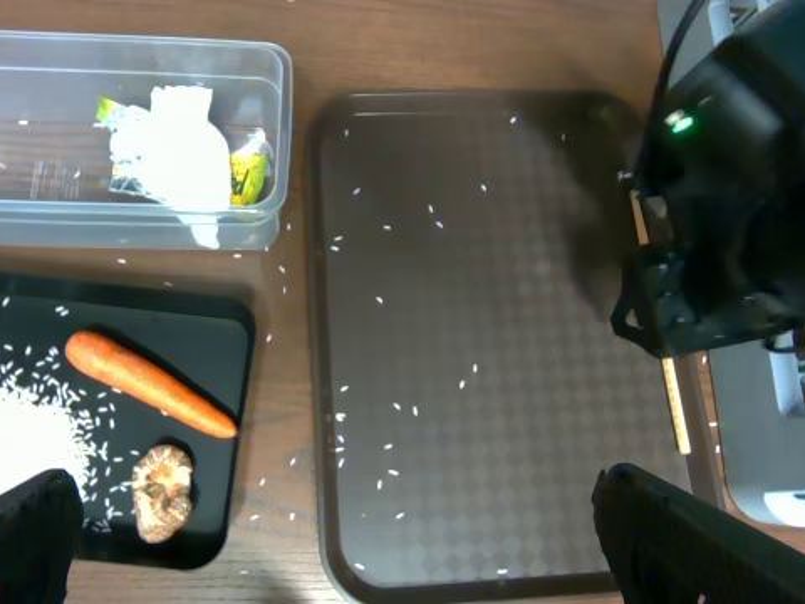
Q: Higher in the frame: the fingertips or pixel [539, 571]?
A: the fingertips
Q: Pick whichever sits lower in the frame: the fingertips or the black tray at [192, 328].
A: the fingertips
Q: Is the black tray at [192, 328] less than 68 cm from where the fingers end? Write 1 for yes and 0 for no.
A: 1
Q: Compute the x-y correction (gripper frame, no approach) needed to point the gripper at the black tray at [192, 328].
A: left 11.6 cm, then down 13.4 cm
